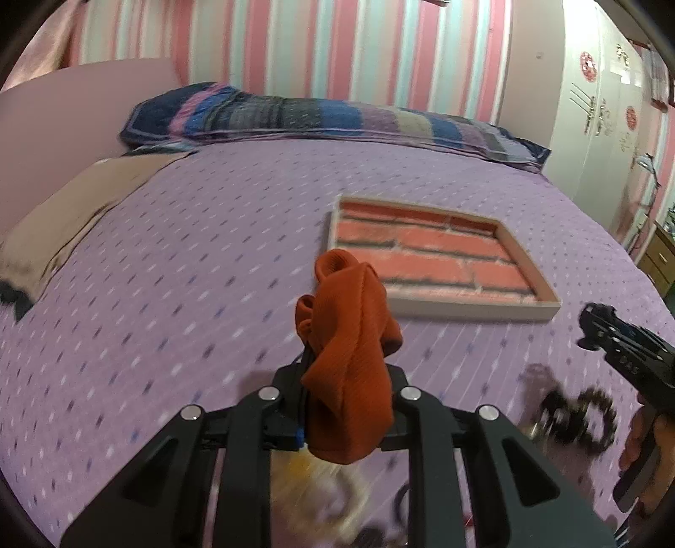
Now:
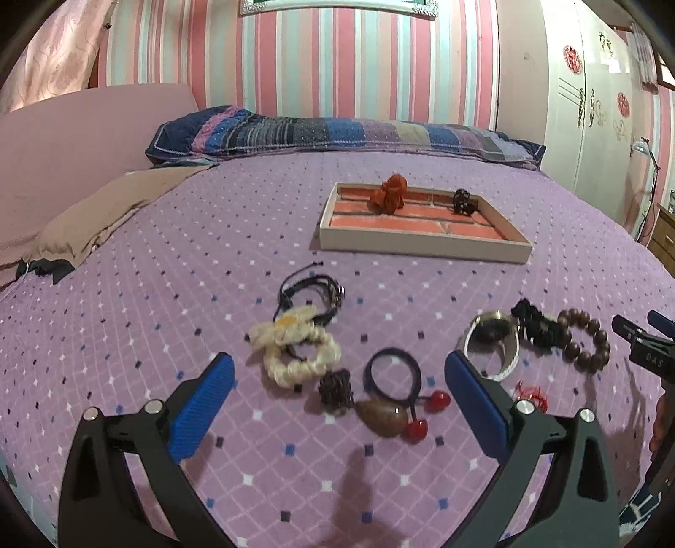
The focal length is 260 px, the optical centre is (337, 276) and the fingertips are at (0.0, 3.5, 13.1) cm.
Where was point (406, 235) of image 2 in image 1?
[436, 298]
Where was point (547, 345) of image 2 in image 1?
[564, 436]
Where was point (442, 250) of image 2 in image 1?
[471, 314]
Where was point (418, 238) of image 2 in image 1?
[450, 302]
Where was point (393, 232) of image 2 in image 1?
[417, 291]
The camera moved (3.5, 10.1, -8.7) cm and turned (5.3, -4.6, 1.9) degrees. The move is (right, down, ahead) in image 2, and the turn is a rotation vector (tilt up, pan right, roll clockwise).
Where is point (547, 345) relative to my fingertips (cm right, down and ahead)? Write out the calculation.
Match in image 1: (564, 436)
Lens distortion: too large to triangulate
Depth by eye ~ 19.4 cm
Right of the camera ~ 21.4 cm
Down from the camera ~ 7.1 cm
From the fingertips = (right, down, depth) - fingertips = (21.4, 7.1, 19.4) - (0.0, 3.5, 13.1) = (21.4, 3.6, 6.3) cm
Between the fingers? no
